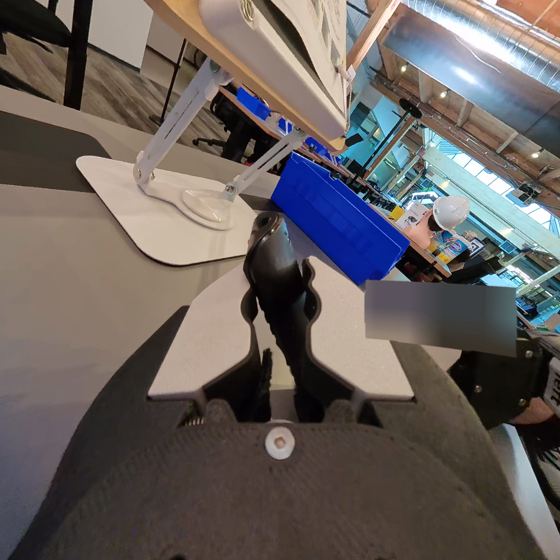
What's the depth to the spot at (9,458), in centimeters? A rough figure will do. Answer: 9
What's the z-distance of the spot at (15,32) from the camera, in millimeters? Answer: 1144
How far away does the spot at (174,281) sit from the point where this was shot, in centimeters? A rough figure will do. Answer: 21
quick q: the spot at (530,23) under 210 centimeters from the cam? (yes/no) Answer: no
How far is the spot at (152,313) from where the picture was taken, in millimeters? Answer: 173
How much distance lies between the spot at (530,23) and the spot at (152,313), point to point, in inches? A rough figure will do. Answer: 194
